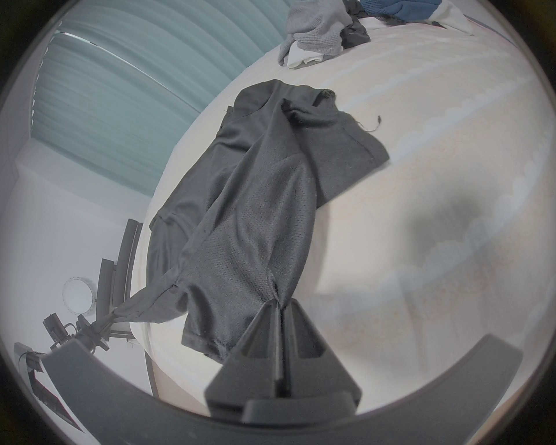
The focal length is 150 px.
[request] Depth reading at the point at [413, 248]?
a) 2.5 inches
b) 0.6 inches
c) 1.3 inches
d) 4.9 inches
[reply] a
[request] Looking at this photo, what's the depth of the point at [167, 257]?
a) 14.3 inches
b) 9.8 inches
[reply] b
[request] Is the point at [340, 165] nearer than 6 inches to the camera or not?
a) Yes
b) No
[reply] a
